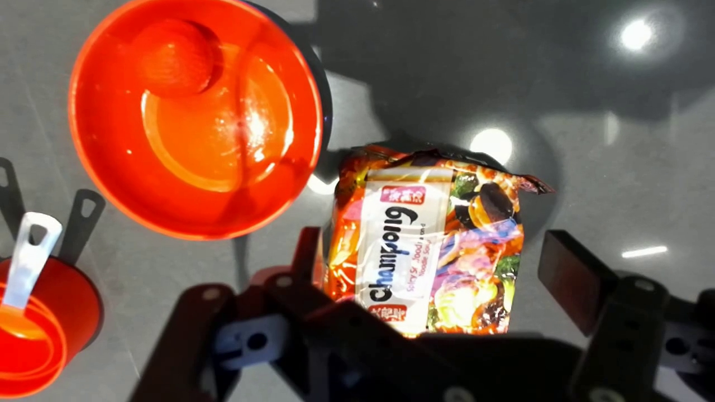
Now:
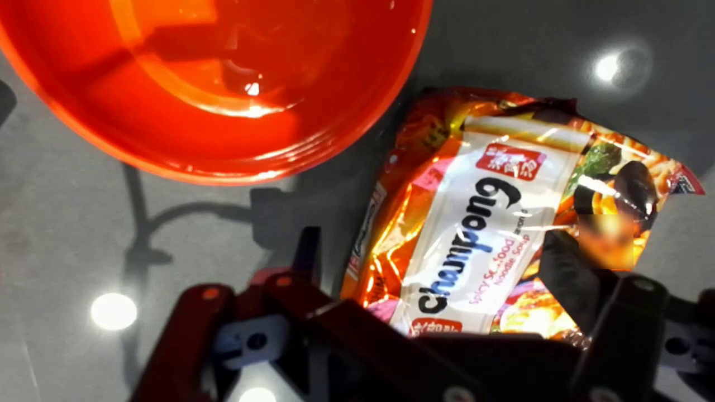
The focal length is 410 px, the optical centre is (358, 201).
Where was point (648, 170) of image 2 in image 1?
[499, 186]
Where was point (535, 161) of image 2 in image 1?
[420, 191]
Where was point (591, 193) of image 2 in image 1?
[466, 206]
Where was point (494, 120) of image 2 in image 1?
[385, 170]
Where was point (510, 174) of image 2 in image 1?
[406, 202]
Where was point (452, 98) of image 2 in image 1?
[360, 160]
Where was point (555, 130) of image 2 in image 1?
[428, 170]
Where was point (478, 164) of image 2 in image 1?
[381, 199]
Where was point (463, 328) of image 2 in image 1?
[408, 309]
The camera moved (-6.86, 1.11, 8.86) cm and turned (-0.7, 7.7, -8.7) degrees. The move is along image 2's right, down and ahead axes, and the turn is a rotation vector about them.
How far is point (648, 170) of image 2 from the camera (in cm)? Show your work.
Match in image 1: (499, 186)
Lens distortion: small
With the camera's turn undone = (499, 186) rotated by (0.7, -7.7, 8.7) degrees = (441, 198)
Parallax in x = 441 - 648 = -207 px
Pixels from centre = 441 - 358 = 83 px
Depth = (focal length × move right - pixels from centre × move ahead) / parallax = (410 × (-6.86) - 83 × 8.86) / (-207) = (-2812.6 - 735.38) / (-207) = -3547.98 / (-207) = 17.1 cm
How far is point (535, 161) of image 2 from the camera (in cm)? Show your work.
Match in image 1: (420, 191)
Lens distortion: small
With the camera's turn undone = (420, 191) rotated by (0.7, -7.7, 8.7) degrees = (366, 191)
Parallax in x = 366 - 535 = -169 px
Pixels from centre = 366 - 358 = 8 px
Depth = (focal length × move right - pixels from centre × move ahead) / parallax = (410 × (-6.86) - 8 × 8.86) / (-169) = (-2812.6 - 70.88) / (-169) = -2883.48 / (-169) = 17.1 cm
